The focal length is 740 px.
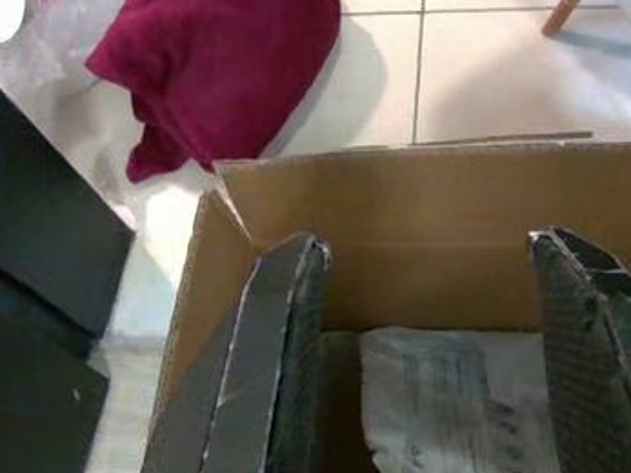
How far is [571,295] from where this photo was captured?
91 millimetres

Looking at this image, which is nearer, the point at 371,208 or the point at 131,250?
the point at 371,208

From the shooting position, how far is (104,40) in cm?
87.5

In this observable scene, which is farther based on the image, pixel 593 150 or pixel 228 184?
pixel 228 184

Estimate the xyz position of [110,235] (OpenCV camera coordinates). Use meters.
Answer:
(-0.235, -0.003, 0.880)

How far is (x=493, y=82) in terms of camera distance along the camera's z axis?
943mm

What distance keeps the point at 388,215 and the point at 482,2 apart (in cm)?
64.4

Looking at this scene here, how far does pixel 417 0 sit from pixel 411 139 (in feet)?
0.77

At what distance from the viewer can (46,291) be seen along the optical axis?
75.9cm

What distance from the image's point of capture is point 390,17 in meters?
1.03

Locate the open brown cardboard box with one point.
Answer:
(553,217)

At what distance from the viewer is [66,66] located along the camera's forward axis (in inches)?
36.52

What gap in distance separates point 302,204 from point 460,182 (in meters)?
0.10

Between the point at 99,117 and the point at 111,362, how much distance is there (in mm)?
349

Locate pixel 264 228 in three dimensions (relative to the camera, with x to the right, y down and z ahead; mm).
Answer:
(-33, -7, 503)

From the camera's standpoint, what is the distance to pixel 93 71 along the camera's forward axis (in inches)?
34.91

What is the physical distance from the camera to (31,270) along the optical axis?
2.411ft

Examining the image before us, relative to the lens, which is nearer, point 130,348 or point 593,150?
point 593,150
